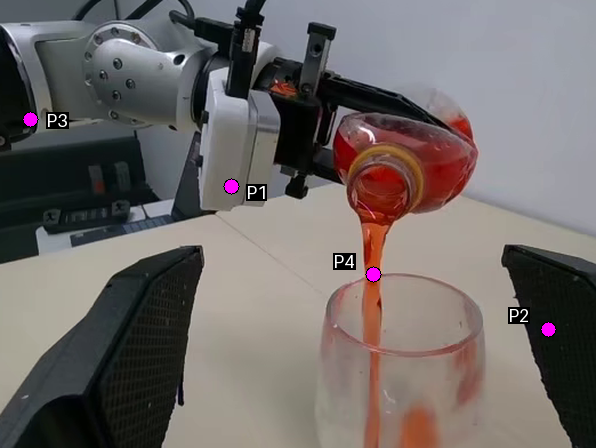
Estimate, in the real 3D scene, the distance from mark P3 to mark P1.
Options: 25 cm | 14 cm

14 cm

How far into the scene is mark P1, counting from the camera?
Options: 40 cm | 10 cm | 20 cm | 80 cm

20 cm

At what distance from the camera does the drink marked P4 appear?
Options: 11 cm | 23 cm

23 cm

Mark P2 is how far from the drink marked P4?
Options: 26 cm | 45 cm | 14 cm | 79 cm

14 cm

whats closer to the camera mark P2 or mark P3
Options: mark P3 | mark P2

mark P2

